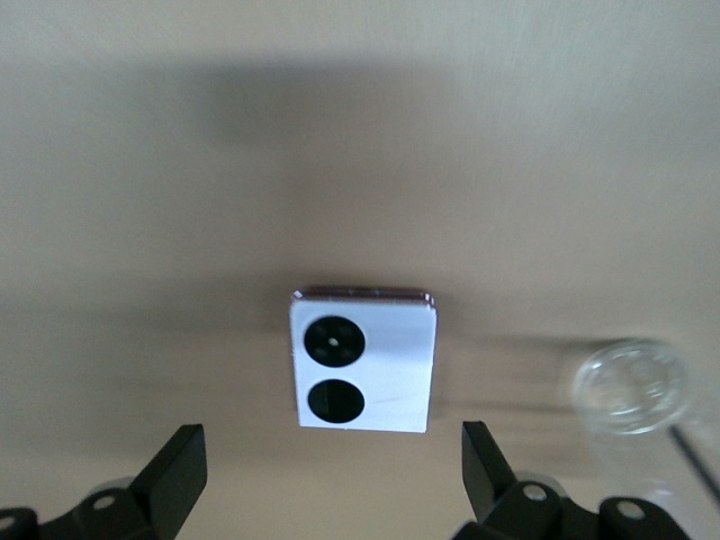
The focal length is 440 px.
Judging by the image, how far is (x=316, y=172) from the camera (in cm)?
20.5

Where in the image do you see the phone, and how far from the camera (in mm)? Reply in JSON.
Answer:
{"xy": [362, 360], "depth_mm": 232}

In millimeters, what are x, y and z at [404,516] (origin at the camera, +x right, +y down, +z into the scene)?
(30, 175, 309)

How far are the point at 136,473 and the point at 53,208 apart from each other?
0.650 ft

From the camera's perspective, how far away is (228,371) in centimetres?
26.3

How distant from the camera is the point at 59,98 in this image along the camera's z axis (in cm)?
19.9

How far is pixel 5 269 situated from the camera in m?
0.244

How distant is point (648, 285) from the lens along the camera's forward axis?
21.6 centimetres

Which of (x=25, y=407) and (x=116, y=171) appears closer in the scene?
(x=116, y=171)

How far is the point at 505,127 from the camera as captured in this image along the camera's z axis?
19.0cm

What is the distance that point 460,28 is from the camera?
0.174 m

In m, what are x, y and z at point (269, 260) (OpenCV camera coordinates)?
(-0.049, -0.006, 0.227)

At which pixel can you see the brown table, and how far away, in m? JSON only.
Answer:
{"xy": [360, 135], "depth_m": 0.196}

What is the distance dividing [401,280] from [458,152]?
70 millimetres

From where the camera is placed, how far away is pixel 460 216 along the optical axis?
0.209 m

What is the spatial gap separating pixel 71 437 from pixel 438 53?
33.5 cm

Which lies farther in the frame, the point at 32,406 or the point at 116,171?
the point at 32,406

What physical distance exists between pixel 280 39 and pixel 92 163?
11.2cm
